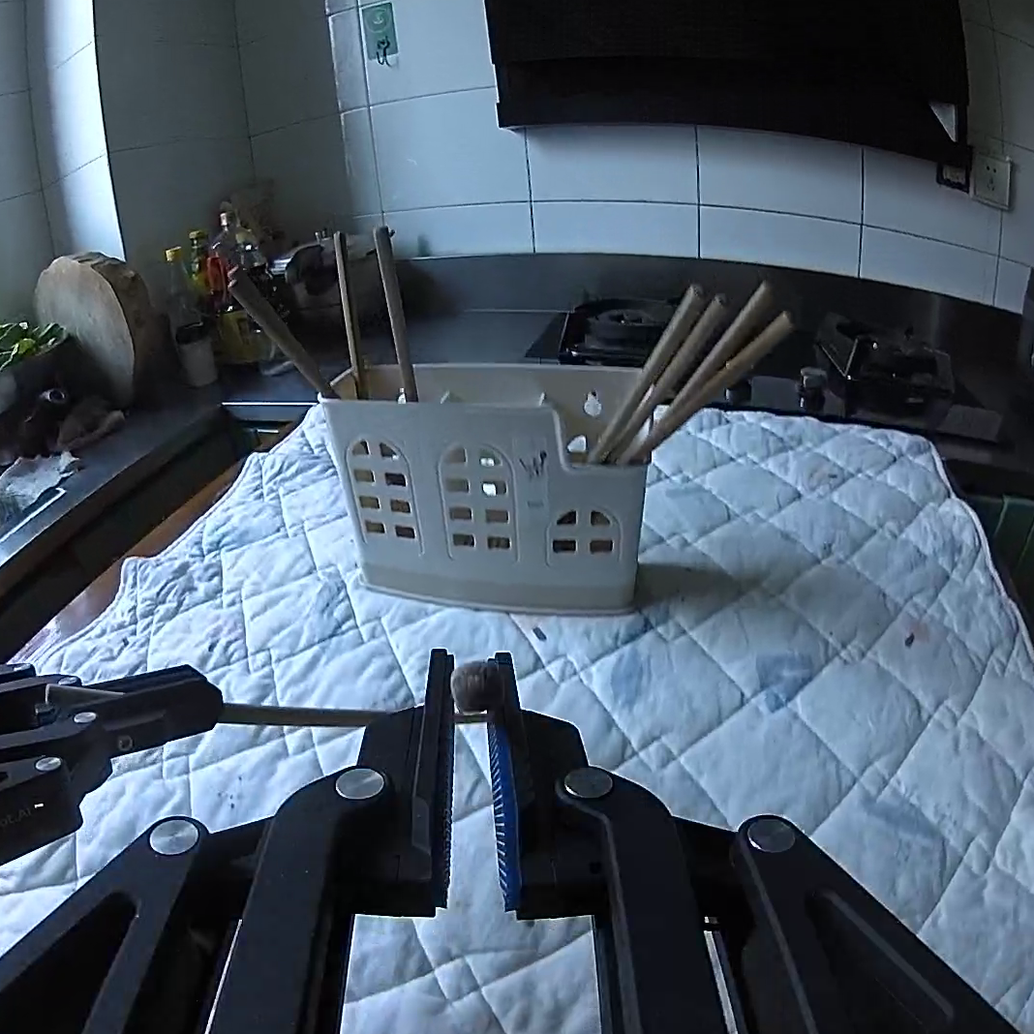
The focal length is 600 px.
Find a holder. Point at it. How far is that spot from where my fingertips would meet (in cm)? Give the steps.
Where the fingertips would meet: pixel (466, 685), depth: about 12.9 cm
Holder: pixel (484, 500), depth: about 34.5 cm
Ahead = object depth - fingertip depth = 34.5 - 12.9 = 21.6 cm
Right of the fingertips: about 1.2 cm
Down from the fingertips: about -4.9 cm
Straight-line distance = sqrt(ahead^2 + right^2 + down^2) = sqrt(21.6^2 + 1.2^2 + (-4.9)^2) = 22.2 cm
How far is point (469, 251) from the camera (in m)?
1.146
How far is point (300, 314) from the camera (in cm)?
108.1
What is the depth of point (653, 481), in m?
0.505
